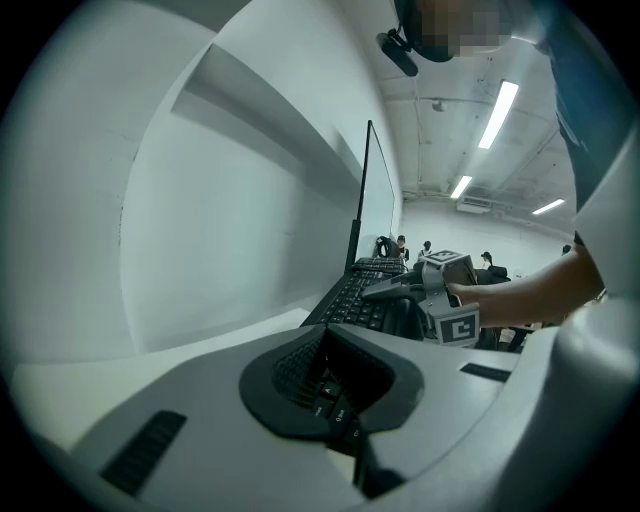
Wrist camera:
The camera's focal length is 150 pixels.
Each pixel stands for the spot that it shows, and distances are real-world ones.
How much is the distance from the spot at pixel (442, 189) to the spot at pixel (314, 117)? Use a full sentence. Answer: The distance separating the spot at pixel (442, 189) and the spot at pixel (314, 117) is roughly 450.2 cm.
At which pixel can you see a keyboard, and how far away, in centimetres? Answer "N/A" if you can't see it. Answer: (356, 298), 26.2 cm
